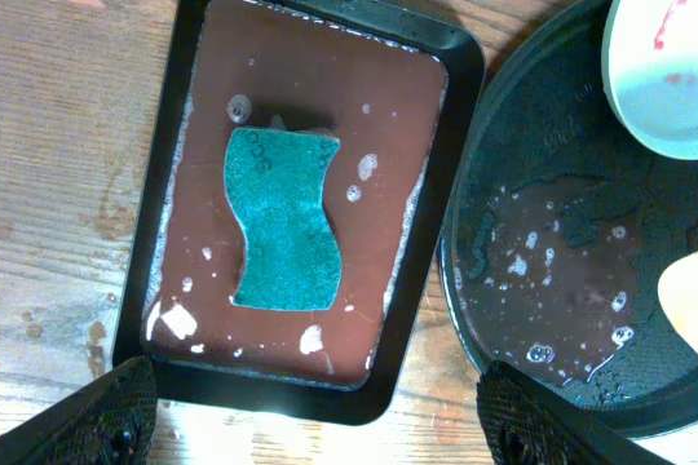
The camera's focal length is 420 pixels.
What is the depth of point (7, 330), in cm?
28.4
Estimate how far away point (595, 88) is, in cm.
31.3
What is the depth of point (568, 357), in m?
0.351
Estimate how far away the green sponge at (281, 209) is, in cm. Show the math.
True size ≈ 11.6 cm
Edge pixels: (281, 129), (283, 310)
Apparent size = √((283 − 281)² + (310 − 129)²) = 181 px
Depth = focal length × true size / apparent size = 420 × 11.6 / 181 = 26.9 cm
